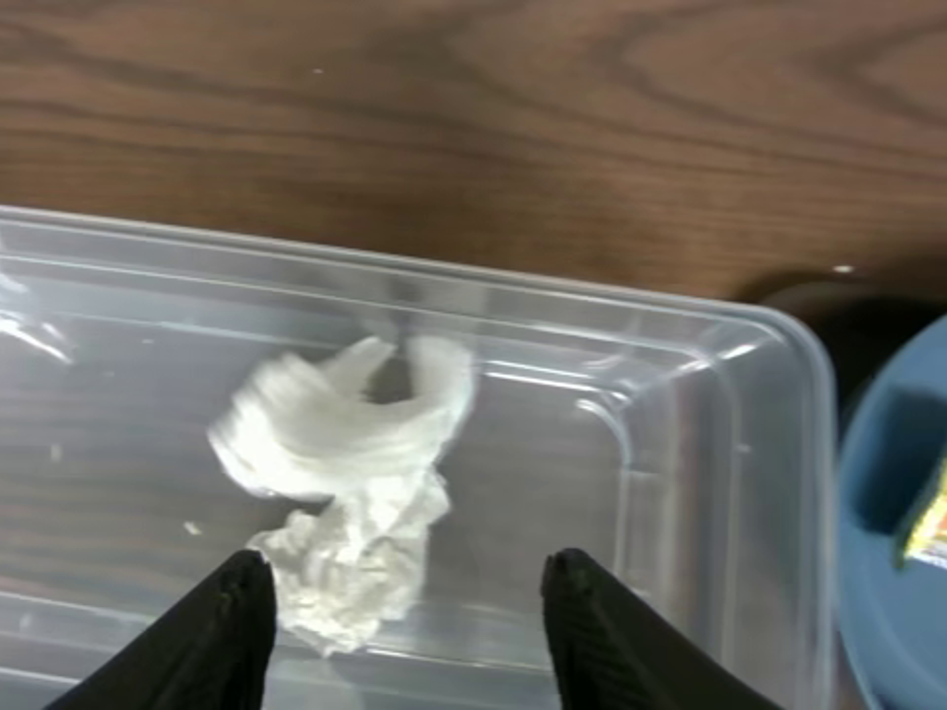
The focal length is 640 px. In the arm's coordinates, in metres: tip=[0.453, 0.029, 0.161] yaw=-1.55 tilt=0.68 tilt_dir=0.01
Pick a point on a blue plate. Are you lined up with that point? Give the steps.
Blue plate: at (936, 624)
Spot straight below the gripper: (394, 537)
Error right in the image ~ 0.214 m
Error up in the image ~ -0.031 m
Image right, in the arm's axes = (cos(yaw), sin(yaw)) = (cos(-1.55), sin(-1.55)) = (0.021, -1.000)
Image up, in the arm's axes = (-sin(yaw), cos(yaw)) = (1.000, 0.021)
Move = error right * image right + error up * image up = 0.214 * (0.021, -1.000) + (-0.031) * (1.000, 0.021) = (-0.027, -0.215) m
New position = tip + move = (0.453, 0.029) + (-0.027, -0.215) = (0.426, -0.186) m
Distance to move = sqrt((-0.027)**2 + (-0.215)**2) = 0.217 m
Lined up (within 0.02 m)? 0.217 >= 0.02, so no
